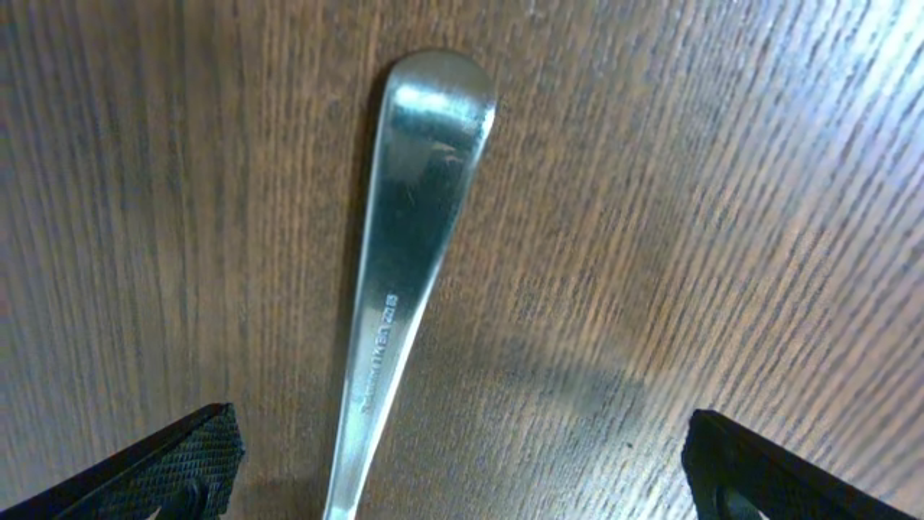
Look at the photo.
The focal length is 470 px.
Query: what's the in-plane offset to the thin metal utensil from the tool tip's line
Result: Translate 0.3 cm to the left and 6.2 cm up.
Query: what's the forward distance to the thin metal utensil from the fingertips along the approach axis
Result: About 1.3 cm along the axis.
